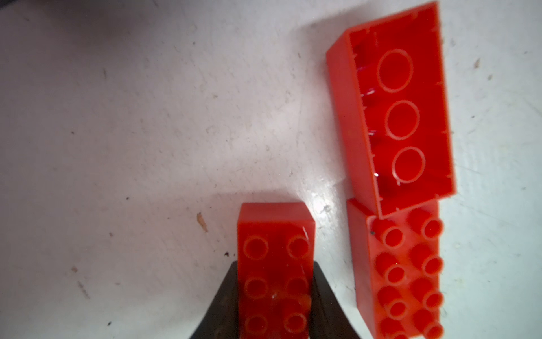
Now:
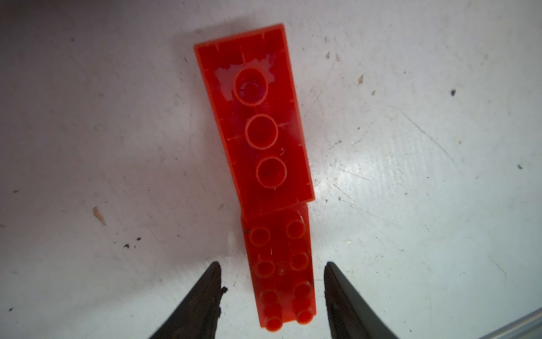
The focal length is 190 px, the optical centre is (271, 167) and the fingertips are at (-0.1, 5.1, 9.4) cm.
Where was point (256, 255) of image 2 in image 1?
[388, 259]
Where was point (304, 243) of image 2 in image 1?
[437, 246]
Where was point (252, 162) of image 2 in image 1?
[389, 154]
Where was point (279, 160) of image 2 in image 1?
[418, 151]
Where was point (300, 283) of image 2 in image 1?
[433, 292]
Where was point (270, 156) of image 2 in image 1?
[408, 146]
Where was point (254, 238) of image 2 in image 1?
[387, 239]
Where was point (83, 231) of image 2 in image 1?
[186, 239]
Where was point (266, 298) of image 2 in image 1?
[393, 310]
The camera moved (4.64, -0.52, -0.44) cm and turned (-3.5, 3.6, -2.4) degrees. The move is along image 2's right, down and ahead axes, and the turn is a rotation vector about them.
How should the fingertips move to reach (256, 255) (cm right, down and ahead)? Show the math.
Match in image 1: (388, 259)
Lens distortion: small
With the camera's turn undone = (388, 259) rotated by (3.5, -3.6, 2.4) degrees = (366, 246)
Parallax in x = 366 - 256 = 110 px
Pixels from centre = 366 - 271 = 95 px
Depth = (focal length × move right - pixels from centre × move ahead) / parallax = (190 × 4.64 - 95 × (-0.44)) / 110 = (881.6 - (-41.8)) / 110 = 923.4 / 110 = 8.4 cm
Right of the camera ≈ -0.7 cm
Down from the camera ≈ 3.7 cm
Offset = (right, down, depth) - fingertips = (-0.7, 3.7, 8.4) - (-0.1, 5.1, 9.4) = (-0.6, -1.4, -1.0) cm
Is that point where the fingertips would close? maybe
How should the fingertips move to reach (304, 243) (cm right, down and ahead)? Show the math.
Match in image 1: (437, 246)
Lens distortion: small
With the camera's turn undone = (437, 246) rotated by (3.5, -3.6, 2.4) degrees = (411, 235)
Parallax in x = 411 - 304 = 107 px
Pixels from centre = 411 - 271 = 140 px
Depth = (focal length × move right - pixels from centre × move ahead) / parallax = (190 × 4.64 - 140 × (-0.44)) / 107 = (881.6 - (-61.6)) / 107 = 943.2 / 107 = 8.8 cm
Right of the camera ≈ 1.5 cm
Down from the camera ≈ 3.3 cm
Offset = (right, down, depth) - fingertips = (1.5, 3.3, 8.8) - (-0.1, 5.1, 9.4) = (1.6, -1.8, -0.6) cm
Is that point where the fingertips would close? no
